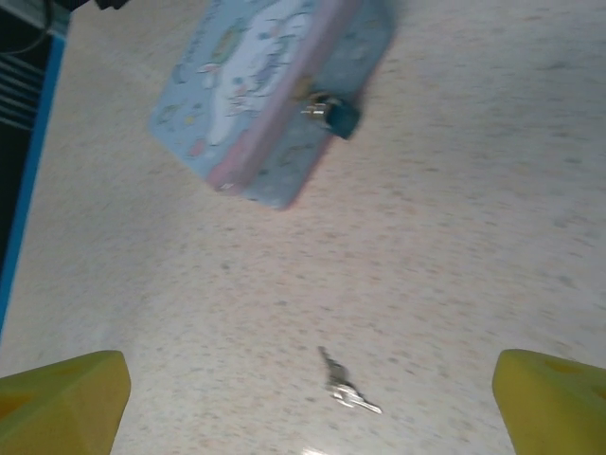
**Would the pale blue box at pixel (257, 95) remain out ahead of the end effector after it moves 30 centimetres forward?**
Nope.

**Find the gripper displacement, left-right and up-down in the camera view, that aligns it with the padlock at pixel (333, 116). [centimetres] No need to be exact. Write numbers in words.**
Two centimetres right, then three centimetres up.

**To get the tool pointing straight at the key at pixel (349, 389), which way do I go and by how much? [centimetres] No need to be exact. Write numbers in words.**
Three centimetres right, then fourteen centimetres down.

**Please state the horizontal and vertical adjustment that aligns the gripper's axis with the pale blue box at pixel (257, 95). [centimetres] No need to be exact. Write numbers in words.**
Three centimetres left, then four centimetres up.

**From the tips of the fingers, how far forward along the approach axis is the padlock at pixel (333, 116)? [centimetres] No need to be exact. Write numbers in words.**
Twenty-one centimetres.

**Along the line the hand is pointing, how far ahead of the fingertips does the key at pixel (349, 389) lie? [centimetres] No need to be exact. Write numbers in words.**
Eleven centimetres.

